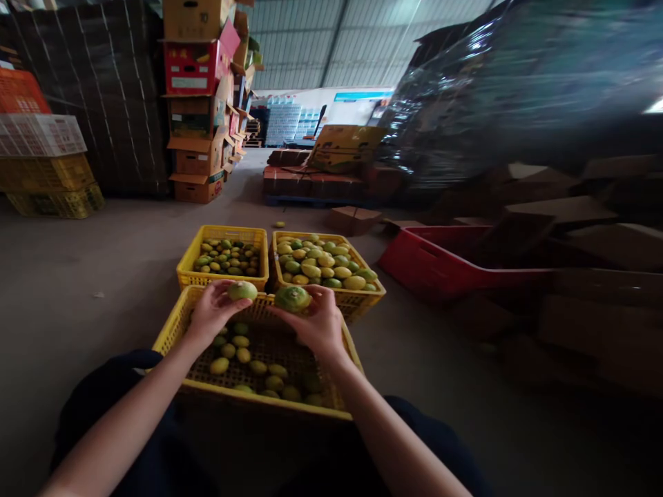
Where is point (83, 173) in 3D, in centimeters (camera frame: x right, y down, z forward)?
(-178.5, -81.0, 105.7)

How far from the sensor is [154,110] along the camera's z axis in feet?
3.91

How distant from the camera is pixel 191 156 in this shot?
1519 mm

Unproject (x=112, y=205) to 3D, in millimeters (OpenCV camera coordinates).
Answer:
(-1724, -503, 1292)

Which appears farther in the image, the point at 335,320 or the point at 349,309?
the point at 349,309

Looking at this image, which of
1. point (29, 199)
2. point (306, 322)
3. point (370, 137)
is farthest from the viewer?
point (370, 137)

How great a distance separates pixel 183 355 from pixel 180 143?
1951mm

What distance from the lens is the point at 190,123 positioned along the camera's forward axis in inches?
53.34

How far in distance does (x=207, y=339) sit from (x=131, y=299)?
32.36 inches

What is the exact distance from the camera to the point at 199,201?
172.8 centimetres

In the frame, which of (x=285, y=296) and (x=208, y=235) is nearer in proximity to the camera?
(x=285, y=296)

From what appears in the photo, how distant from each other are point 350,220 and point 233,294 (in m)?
1.55

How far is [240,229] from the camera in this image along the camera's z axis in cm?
113.8

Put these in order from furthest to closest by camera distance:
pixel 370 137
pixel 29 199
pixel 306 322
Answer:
1. pixel 370 137
2. pixel 29 199
3. pixel 306 322

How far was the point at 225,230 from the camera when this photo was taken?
1089 millimetres

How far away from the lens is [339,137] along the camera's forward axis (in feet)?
7.48

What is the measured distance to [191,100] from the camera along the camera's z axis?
1.27m

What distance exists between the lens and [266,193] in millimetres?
2029

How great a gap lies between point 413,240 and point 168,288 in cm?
129.8

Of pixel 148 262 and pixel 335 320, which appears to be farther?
pixel 148 262

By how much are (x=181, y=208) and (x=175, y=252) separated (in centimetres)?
77.7

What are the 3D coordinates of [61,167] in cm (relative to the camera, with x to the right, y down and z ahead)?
(-167.1, -74.9, 83.0)

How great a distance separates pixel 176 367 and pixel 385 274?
1398 mm
